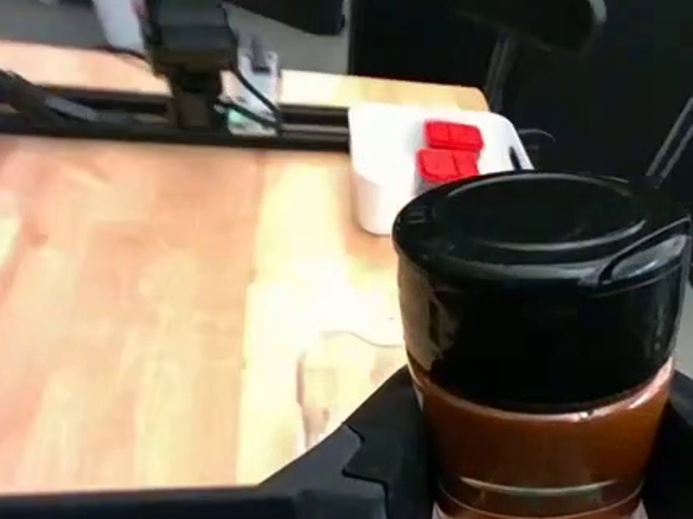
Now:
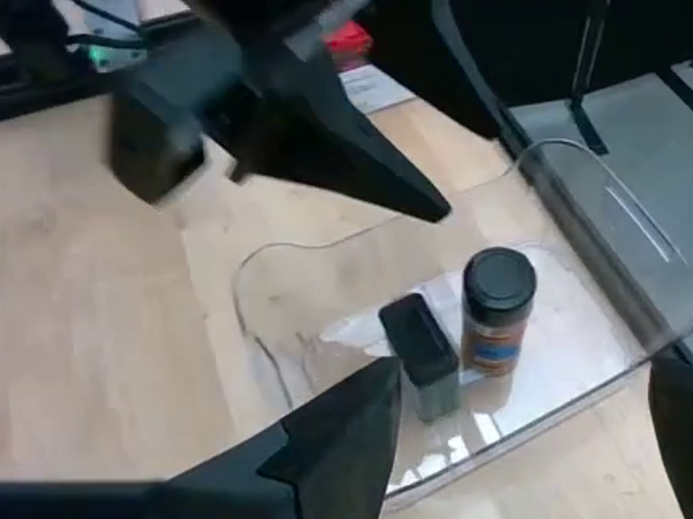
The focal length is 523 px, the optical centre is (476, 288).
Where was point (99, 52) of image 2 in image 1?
[237, 117]
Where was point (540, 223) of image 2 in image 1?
hidden
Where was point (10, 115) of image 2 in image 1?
[143, 141]
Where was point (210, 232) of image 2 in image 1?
[273, 294]
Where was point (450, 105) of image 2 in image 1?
moved
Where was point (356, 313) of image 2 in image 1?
hidden
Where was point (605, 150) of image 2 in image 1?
hidden
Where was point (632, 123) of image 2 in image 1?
hidden
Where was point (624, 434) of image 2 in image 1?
out of view
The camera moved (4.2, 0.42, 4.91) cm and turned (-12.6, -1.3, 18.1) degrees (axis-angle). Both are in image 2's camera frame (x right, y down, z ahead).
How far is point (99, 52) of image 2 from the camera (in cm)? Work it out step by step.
Match in image 1: (237, 117)
Lens distortion: small
Without the rotation = (237, 117) rotated by (12.6, 1.3, -18.1) degrees = (169, 74)
Disparity in x = 169 - 99 = 70 px
Pixels from centre = 169 - 476 = -307 px
Depth = (focal length × move right - pixels from centre × move ahead) / disparity = (523 × 4.2 - (-307) × 4.91) / 70 = (2196.6 - (-1507.37)) / 70 = 3703.97 / 70 = 52.9 cm
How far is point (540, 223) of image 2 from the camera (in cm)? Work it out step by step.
Match in image 1: hidden, so can't triangulate
Estimated depth ≈ 46.6 cm
